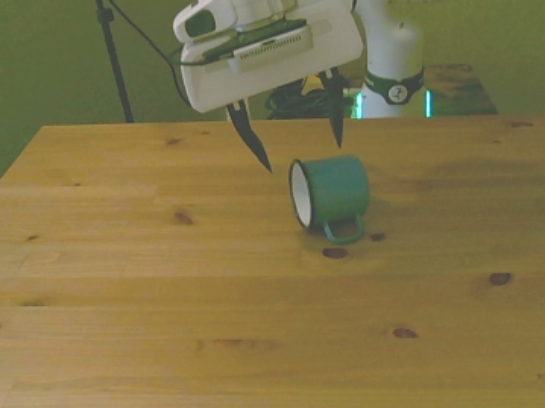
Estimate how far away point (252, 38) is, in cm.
61.2
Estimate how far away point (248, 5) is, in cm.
58.3
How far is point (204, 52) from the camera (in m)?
0.616
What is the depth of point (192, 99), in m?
0.636
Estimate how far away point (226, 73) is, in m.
0.633
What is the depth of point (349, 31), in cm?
63.6
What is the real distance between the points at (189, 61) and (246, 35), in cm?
6.6
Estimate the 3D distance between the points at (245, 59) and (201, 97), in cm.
6.3
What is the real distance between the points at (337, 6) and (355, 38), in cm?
4.0
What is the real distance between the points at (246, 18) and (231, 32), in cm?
3.1
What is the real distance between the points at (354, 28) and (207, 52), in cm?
15.9
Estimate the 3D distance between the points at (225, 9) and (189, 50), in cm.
5.9
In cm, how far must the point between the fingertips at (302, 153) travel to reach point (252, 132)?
7.0
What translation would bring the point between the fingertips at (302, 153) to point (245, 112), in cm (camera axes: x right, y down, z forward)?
-6.4, -4.5, -4.4
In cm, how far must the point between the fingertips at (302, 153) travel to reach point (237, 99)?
10.7
